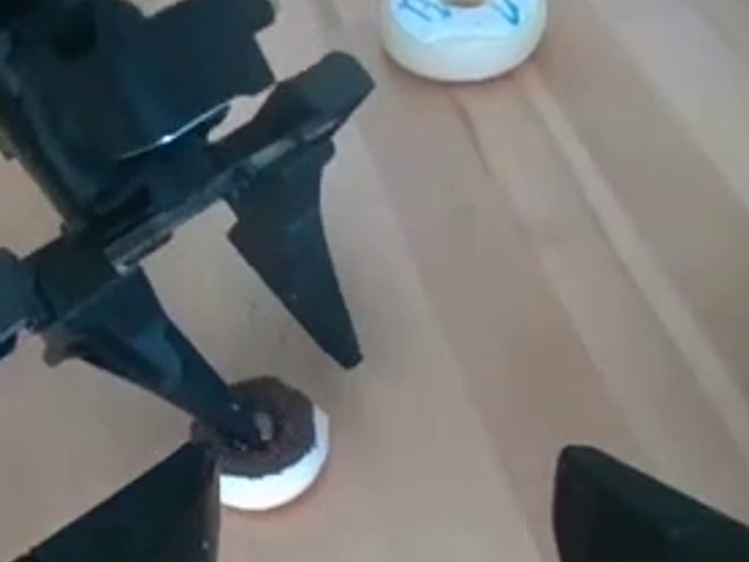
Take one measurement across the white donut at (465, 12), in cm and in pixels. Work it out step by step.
True size ≈ 8.1 cm
Edge pixels: (383, 16), (546, 16)
Size in the image = 546 − 383 = 163 px
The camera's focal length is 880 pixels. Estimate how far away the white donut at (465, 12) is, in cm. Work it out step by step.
Depth = focal length × true size / size in the image = 880 × 8.1 / 163 = 43.7 cm
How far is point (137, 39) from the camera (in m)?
0.244
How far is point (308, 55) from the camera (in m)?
0.473
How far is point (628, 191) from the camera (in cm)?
38.9
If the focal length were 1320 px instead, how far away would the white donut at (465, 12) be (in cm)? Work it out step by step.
Depth = focal length × true size / size in the image = 1320 × 8.1 / 163 = 65.6 cm
